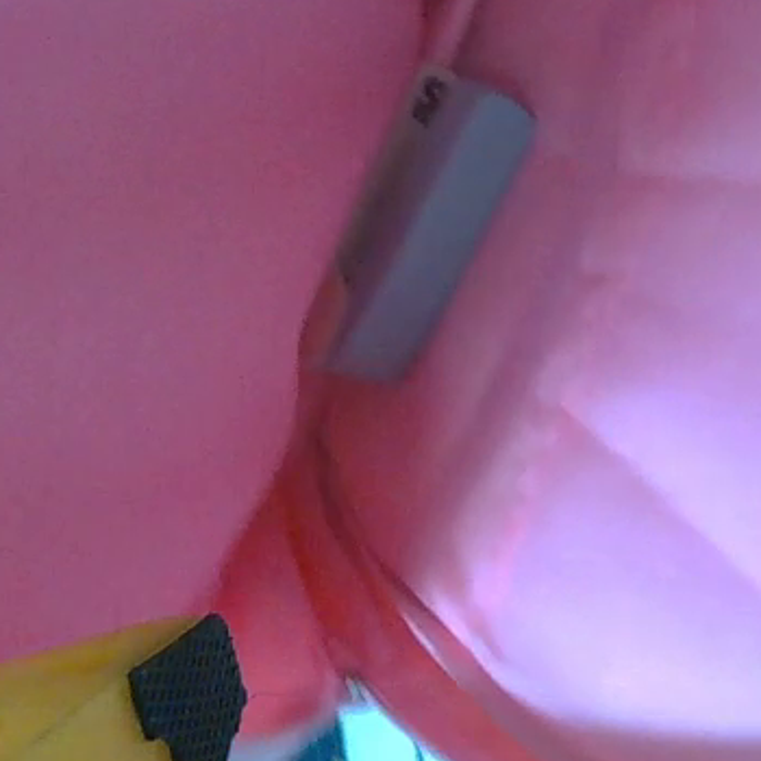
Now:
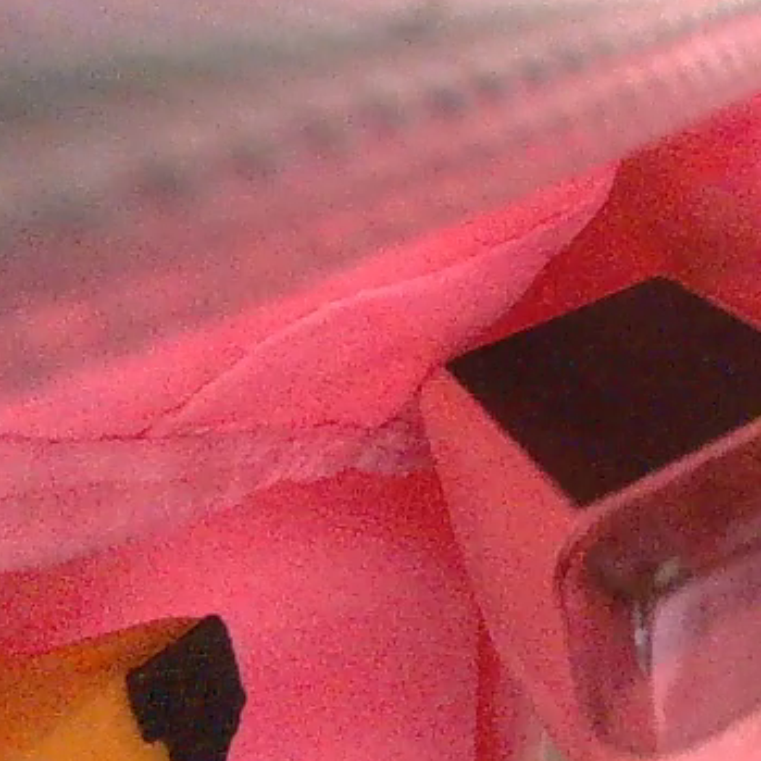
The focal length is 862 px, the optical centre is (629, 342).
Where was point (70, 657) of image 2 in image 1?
on the gripper
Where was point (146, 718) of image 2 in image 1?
on the gripper
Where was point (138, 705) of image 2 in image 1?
on the gripper
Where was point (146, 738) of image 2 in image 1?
on the gripper
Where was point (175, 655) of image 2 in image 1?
on the gripper
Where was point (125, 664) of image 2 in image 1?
on the gripper
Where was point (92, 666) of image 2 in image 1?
on the gripper
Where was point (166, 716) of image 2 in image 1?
on the gripper
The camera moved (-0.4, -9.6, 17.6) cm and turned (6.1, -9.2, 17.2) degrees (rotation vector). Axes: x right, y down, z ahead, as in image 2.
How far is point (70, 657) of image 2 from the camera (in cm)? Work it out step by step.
Match in image 1: it moves with the camera, so can't triangulate
Estimated depth ≈ 8.0 cm
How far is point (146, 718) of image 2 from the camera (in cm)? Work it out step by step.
Match in image 1: it moves with the camera, so can't triangulate
Estimated depth ≈ 7.8 cm
